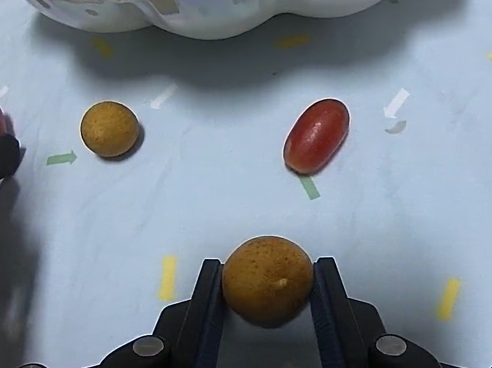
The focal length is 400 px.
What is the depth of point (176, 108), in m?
0.164
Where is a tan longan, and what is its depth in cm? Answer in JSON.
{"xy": [267, 279], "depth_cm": 10.6}
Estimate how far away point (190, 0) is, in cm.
11.3
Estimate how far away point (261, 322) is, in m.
0.115
